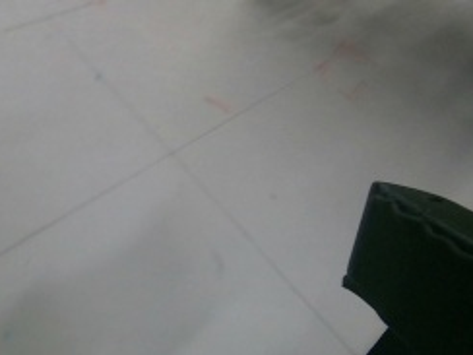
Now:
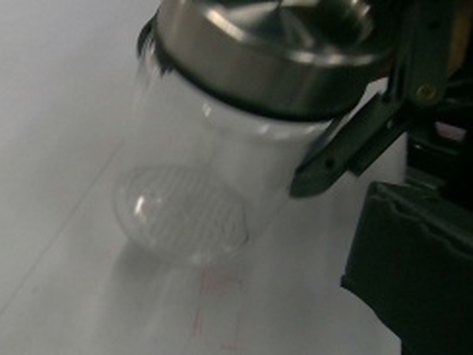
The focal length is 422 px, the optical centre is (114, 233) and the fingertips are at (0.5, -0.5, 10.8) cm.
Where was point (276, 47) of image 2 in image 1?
out of view
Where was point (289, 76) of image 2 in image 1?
out of view
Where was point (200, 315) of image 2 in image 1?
[327, 64]
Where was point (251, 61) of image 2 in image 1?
out of view
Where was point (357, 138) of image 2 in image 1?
out of view
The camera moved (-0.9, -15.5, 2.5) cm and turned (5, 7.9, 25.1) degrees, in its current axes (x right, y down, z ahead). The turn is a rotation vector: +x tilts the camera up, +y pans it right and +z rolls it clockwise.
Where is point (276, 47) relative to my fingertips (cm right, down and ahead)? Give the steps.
Match in image 1: out of view, so can't triangulate
Depth by eye ≈ 12.5 cm
Right of the camera = (x − centre x) × depth / focal length = (276 − 114) × 12.5 / 422 = 4.8 cm
Down from the camera = (y − centre y) × depth / focal length = (47 − 233) × 12.5 / 422 = -5.5 cm
From the fingertips = (right, down, depth) − fingertips = (4.8, -5.5, 12.5) − (0.5, -0.5, 10.8) = (4.3, -5.0, 1.7) cm
Between the fingers? no
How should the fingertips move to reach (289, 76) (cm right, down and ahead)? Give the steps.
Match in image 1: out of view, so can't triangulate
Depth by eye ≈ 12.9 cm
Right of the camera = (x − centre x) × depth / focal length = (289 − 114) × 12.9 / 422 = 5.3 cm
Down from the camera = (y − centre y) × depth / focal length = (76 − 233) × 12.9 / 422 = -4.8 cm
From the fingertips = (right, down, depth) − fingertips = (5.3, -4.8, 12.9) − (0.5, -0.5, 10.8) = (4.8, -4.3, 2.1) cm
Between the fingers? no
